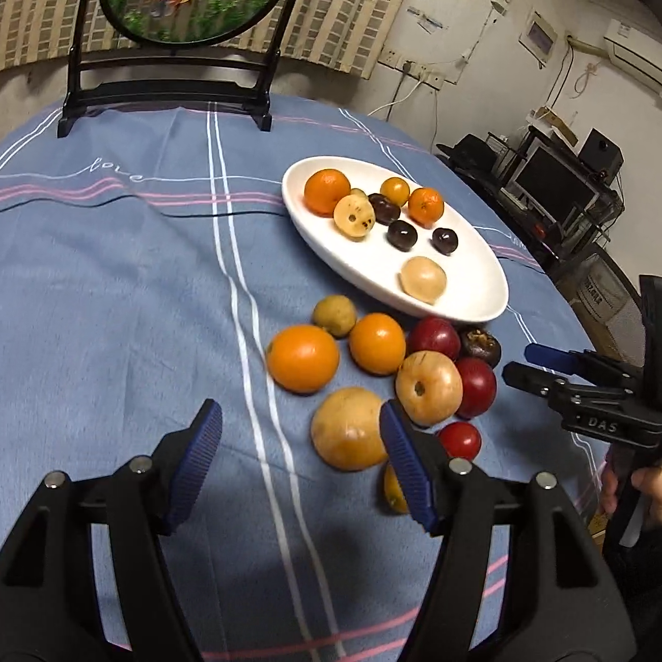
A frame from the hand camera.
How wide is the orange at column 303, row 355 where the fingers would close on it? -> My estimate is 3.8 centimetres.
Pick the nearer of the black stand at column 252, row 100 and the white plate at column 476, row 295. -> The white plate is in front.
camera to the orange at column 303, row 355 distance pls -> I'd say 15.8 centimetres.
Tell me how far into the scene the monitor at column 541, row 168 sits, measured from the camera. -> 105.7 centimetres from the camera.
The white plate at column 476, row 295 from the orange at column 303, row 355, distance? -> Roughly 22.5 centimetres.
